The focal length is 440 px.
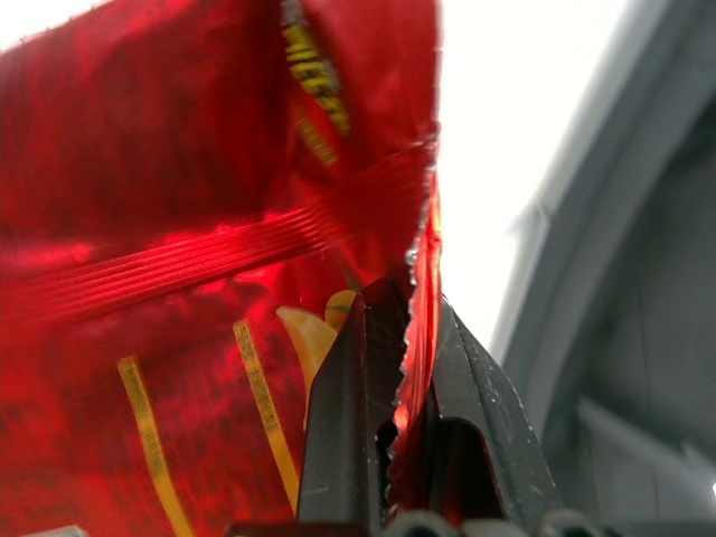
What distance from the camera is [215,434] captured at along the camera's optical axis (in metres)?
0.107

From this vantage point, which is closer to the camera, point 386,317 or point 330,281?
point 386,317

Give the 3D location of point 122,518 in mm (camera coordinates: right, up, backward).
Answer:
(-59, -62, -109)

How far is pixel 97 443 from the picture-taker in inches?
4.25

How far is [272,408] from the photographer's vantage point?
0.359 feet

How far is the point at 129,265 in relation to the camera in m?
0.102

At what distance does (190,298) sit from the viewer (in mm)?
105

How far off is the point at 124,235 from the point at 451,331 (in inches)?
2.99

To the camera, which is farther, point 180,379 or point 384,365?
point 180,379

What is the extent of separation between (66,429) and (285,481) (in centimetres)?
5.6

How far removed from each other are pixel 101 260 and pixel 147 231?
13 mm

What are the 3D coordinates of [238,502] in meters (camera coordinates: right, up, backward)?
(-0.029, -0.057, -0.107)

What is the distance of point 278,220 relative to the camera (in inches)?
4.19

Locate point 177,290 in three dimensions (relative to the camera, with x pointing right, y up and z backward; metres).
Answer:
(-0.043, -0.005, -0.105)

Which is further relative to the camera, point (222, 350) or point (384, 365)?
point (222, 350)

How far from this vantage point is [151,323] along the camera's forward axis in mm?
105

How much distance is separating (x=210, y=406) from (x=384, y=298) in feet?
0.187

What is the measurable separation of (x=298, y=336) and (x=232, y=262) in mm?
24

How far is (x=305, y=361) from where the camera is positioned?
0.347 ft

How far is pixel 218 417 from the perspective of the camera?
10.7cm

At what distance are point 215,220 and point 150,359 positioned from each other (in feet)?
0.121
